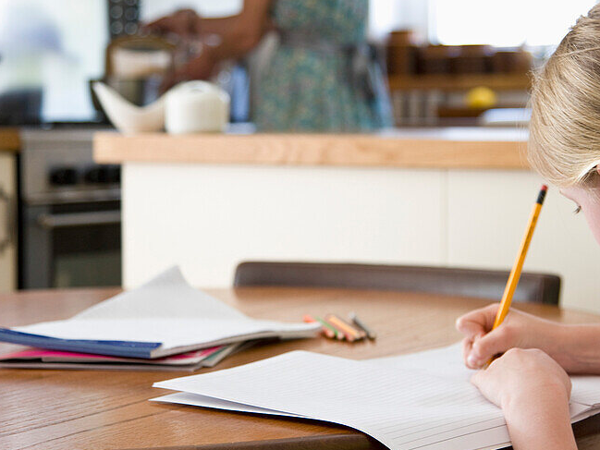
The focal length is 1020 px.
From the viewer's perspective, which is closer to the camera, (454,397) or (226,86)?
(454,397)

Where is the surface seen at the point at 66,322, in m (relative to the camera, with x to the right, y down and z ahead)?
(-0.24, 0.10, 1.08)

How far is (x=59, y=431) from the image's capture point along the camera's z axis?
2.40 feet

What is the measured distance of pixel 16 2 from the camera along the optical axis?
3838 mm

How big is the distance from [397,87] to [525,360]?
6.02 m

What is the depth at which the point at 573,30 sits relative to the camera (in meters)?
0.81

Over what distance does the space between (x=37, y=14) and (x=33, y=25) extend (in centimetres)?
5

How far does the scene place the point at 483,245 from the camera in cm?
190

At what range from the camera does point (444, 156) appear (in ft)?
6.21

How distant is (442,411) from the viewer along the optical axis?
769 mm

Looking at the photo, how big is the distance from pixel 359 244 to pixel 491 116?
8.30 ft

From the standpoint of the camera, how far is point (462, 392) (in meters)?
0.83

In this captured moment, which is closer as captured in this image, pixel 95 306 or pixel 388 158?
pixel 95 306

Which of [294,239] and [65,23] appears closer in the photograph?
[294,239]

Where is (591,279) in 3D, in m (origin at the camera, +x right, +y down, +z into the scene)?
(0.52, 0.10, 1.77)

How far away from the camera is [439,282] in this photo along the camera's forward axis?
1.45 meters

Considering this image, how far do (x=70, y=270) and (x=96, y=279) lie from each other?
12cm

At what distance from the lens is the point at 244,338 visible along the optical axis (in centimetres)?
102

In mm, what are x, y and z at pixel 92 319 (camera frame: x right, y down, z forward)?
(-222, 101, 1114)

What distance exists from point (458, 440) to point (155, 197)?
1.61 meters

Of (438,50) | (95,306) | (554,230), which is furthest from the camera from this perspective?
(438,50)

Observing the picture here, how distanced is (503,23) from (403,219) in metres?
5.53

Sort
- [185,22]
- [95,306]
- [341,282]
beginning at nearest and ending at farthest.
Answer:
[95,306]
[341,282]
[185,22]
